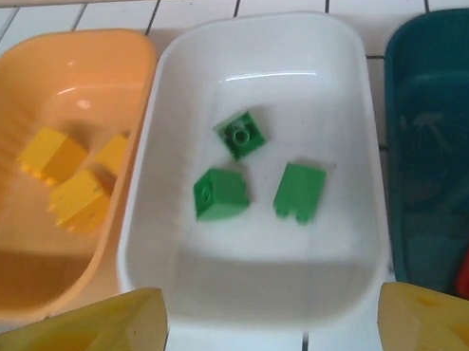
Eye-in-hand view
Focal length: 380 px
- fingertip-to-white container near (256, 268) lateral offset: left 0.006 metres
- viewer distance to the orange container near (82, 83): 0.381 metres
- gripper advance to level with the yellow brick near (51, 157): 0.217 metres
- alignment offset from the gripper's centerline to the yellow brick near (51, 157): left 0.180 metres, then down 0.060 metres
